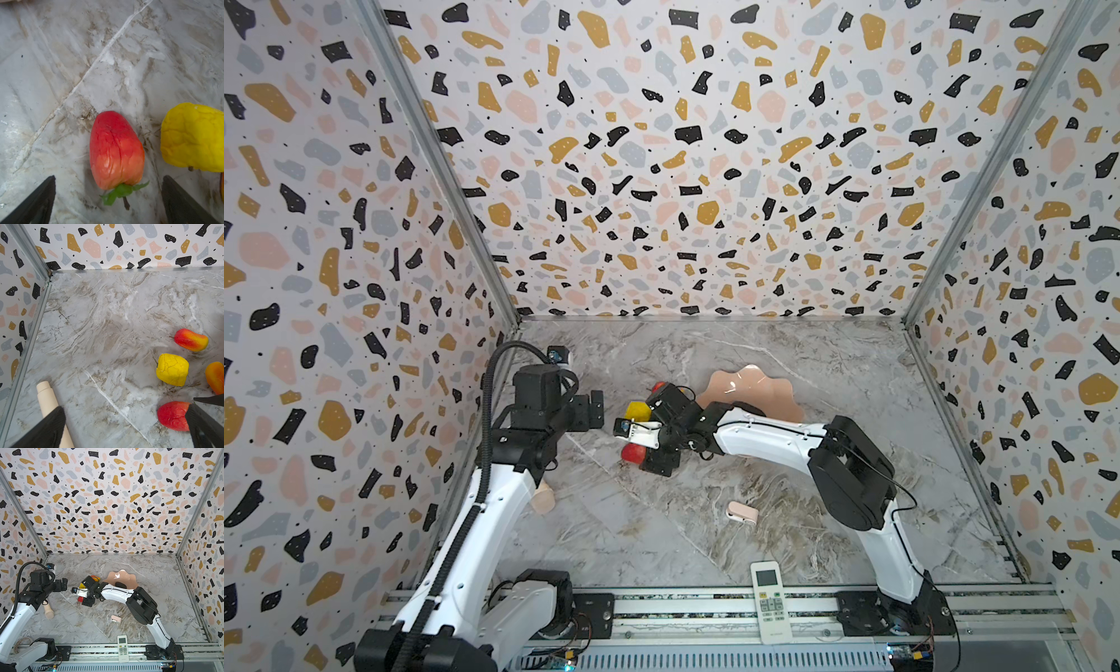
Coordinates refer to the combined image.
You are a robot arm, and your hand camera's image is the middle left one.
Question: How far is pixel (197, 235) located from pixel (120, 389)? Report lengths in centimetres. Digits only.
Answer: 50.3

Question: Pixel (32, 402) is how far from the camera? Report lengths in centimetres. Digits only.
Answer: 31.2

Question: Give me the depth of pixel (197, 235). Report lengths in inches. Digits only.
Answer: 15.3

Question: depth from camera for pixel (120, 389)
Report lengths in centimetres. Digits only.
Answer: 29.7

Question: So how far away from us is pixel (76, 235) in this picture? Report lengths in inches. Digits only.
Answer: 16.7

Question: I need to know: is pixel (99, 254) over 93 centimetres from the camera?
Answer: no

